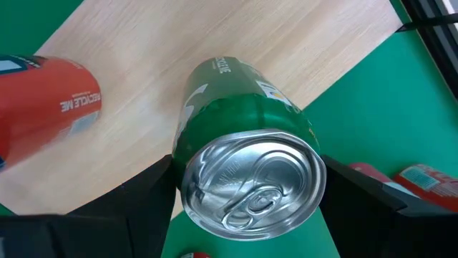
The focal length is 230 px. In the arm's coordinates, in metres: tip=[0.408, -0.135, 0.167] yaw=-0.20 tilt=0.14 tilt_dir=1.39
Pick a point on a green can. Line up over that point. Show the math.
Green can: at (247, 179)
Going straight down, the gripper lands at: (249, 168)
Error right in the picture ≈ -0.003 m
Error up in the picture ≈ 0.005 m (measured parallel to the ground, though from here the point appears below the landing spot)
Picture right, in the arm's axes = (cos(yaw), sin(yaw)) = (cos(-0.20), sin(-0.20)) = (0.980, -0.199)
Picture up, in the arm's axes = (-sin(yaw), cos(yaw)) = (0.199, 0.980)
Move = error right · picture right + error up · picture up = -0.003 · (0.980, -0.199) + 0.005 · (0.199, 0.980) = (-0.002, 0.005) m
Target = tip + move = (0.408, -0.135) + (-0.002, 0.005) = (0.406, -0.130) m
Length of the move = √((-0.002)² + 0.005²) = 0.005 m
Lined up to begin with (within 0.02 m)? 0.005 < 0.02, so yes
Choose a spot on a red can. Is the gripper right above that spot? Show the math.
Red can: at (43, 100)
Going straight down, the gripper lands at: (249, 168)
Error right in the picture ≈ -0.116 m
Error up in the picture ≈ 0.029 m
Picture right, in the arm's axes = (cos(yaw), sin(yaw)) = (cos(-0.20), sin(-0.20)) = (0.980, -0.199)
Picture up, in the arm's axes = (-sin(yaw), cos(yaw)) = (0.199, 0.980)
Move = error right · picture right + error up · picture up = -0.116 · (0.980, -0.199) + 0.029 · (0.199, 0.980) = (-0.108, 0.052) m
Target = tip + move = (0.408, -0.135) + (-0.108, 0.052) = (0.300, -0.083) m
Length of the move = √((-0.108)² + 0.052²) = 0.120 m
Lined up (within 0.02 m)? 0.120 ≥ 0.02, so no
